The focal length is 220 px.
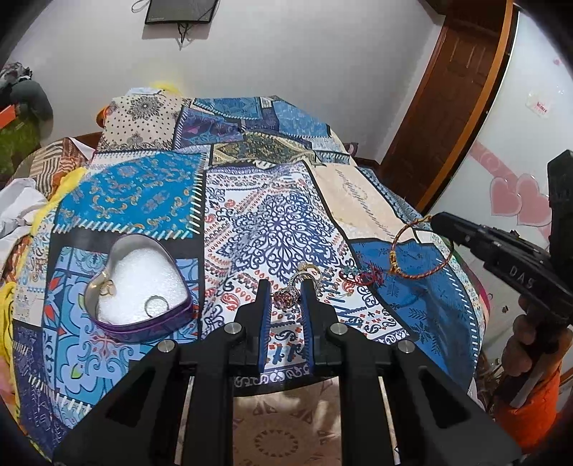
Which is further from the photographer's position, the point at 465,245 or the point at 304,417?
the point at 465,245

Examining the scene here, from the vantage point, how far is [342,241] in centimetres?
24.4

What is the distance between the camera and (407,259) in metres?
0.25

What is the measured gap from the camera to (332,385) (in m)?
0.12

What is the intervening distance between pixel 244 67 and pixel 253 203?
4.382ft

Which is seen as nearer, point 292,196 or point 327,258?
point 327,258

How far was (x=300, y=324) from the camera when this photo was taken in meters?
0.16

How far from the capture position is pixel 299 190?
287 millimetres

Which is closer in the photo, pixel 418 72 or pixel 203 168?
pixel 203 168

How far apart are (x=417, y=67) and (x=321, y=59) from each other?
1093 millimetres

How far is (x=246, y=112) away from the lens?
0.71m

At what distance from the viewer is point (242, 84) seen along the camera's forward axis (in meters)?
1.21

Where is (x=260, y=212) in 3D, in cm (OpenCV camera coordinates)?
(-3.2, -2.4, 26.7)

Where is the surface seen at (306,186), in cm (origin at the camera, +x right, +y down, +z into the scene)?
(2.7, -6.4, 30.6)

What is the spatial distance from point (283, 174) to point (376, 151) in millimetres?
2208

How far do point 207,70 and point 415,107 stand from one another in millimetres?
1832

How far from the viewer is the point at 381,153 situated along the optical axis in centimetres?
214.2

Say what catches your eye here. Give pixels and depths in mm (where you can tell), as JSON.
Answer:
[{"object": "heart-shaped tin", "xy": [138, 287], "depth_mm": 158}, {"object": "bed", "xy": [265, 229], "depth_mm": 229}, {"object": "beaded ring", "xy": [285, 298]}]
